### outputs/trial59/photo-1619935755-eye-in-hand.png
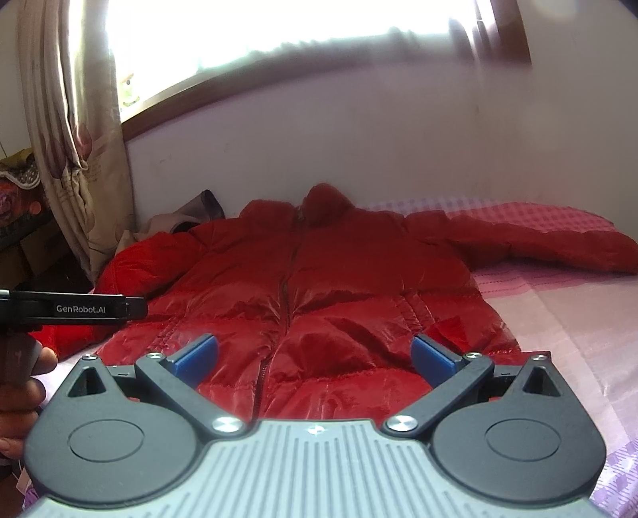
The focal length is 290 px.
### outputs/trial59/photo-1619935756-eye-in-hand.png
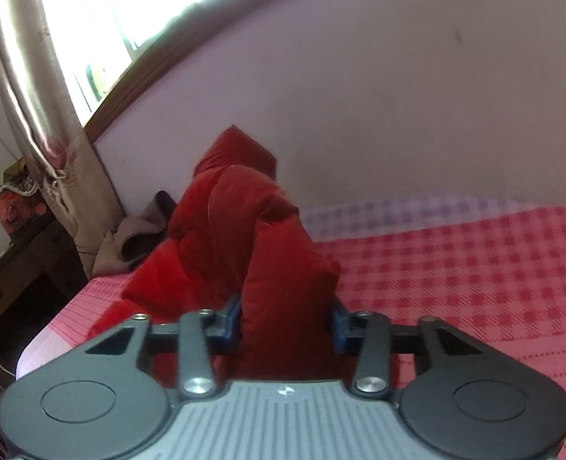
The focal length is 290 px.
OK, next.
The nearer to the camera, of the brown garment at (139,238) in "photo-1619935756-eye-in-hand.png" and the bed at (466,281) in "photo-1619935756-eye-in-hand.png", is the bed.
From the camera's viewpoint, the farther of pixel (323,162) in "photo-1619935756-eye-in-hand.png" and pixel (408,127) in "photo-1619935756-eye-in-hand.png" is pixel (323,162) in "photo-1619935756-eye-in-hand.png".
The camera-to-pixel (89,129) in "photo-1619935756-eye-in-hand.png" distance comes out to 73.3 centimeters.
